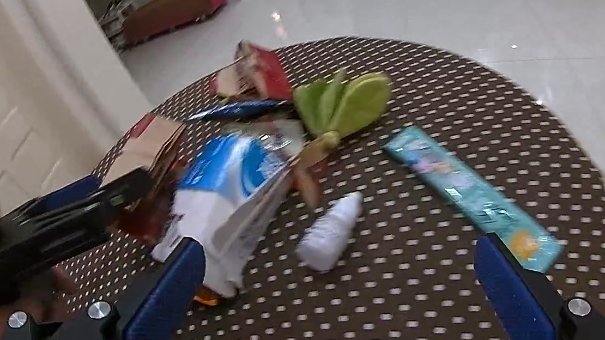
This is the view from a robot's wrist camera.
Measured across, the small white bottle at pixel (333, 225) comes to 23 mm.
Straight-line distance, the small white bottle at pixel (333, 225) to the long teal wrapper at pixel (475, 192): 93 mm.
